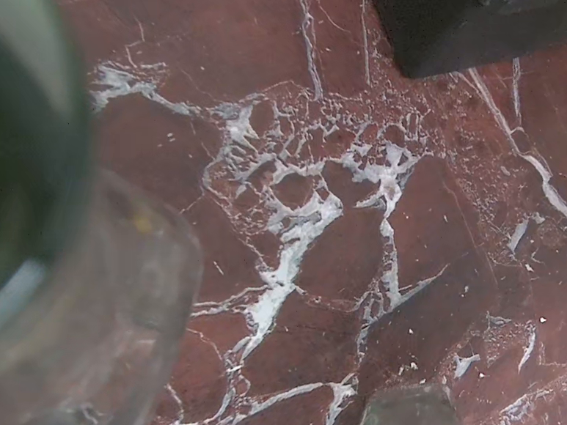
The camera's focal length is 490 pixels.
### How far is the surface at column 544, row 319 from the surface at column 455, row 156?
5.5 inches

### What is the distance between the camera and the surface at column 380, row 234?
13.0 inches

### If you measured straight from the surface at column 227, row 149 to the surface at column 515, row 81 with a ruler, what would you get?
10.1 inches

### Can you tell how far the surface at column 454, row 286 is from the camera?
13.2 inches

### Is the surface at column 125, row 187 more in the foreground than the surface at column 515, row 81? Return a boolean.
True

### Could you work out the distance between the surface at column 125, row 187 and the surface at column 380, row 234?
5.9 inches

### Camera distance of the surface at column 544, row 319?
13.6 inches

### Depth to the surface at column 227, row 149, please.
12.6 inches

